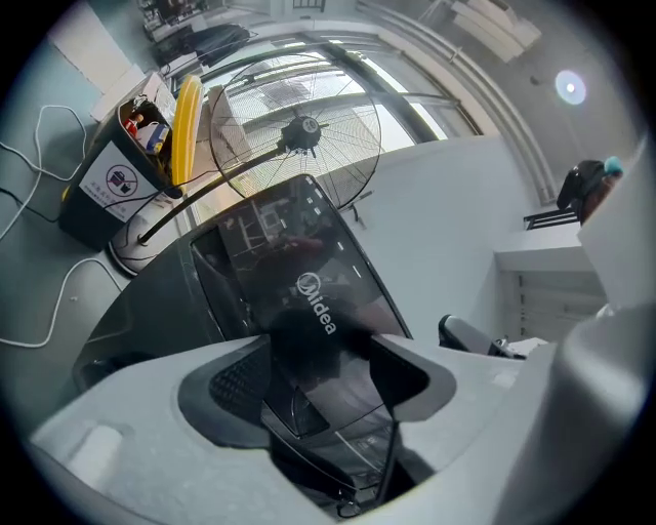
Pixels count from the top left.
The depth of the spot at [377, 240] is 36.1 inches.
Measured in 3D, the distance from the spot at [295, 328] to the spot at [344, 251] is 2.3 inches.
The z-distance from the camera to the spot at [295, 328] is 3.6 inches.
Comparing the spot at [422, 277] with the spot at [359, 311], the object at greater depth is the spot at [422, 277].
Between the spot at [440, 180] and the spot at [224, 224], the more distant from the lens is the spot at [440, 180].
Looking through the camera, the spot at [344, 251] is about 4.1 inches away.
